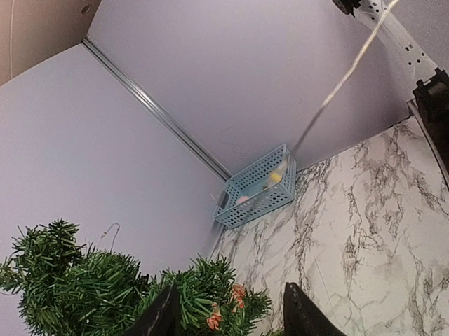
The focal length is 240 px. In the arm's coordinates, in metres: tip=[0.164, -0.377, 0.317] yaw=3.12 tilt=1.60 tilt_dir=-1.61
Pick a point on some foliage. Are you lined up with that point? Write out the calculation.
Foliage: pixel (81, 290)
Spot straight below the gripper: below the image
Error right in the image ≈ -0.149 m
Error up in the image ≈ 0.045 m
Image right, in the arm's axes = (cos(yaw), sin(yaw)) = (cos(3.12), sin(3.12)) = (-1.000, 0.022)
Image up, in the arm's axes = (-sin(yaw), cos(yaw)) = (-0.022, -1.000)
Move = error right * image right + error up * image up = -0.149 * (-1.000, 0.022) + 0.045 * (-0.022, -1.000) = (0.148, -0.048) m
Target = tip + move = (0.164, -0.377) + (0.148, -0.048) = (0.312, -0.425) m
Length of the move = sqrt(0.148^2 + (-0.048)^2) = 0.156 m
Lined up (within 0.02 m)? 0.156 >= 0.02, so no
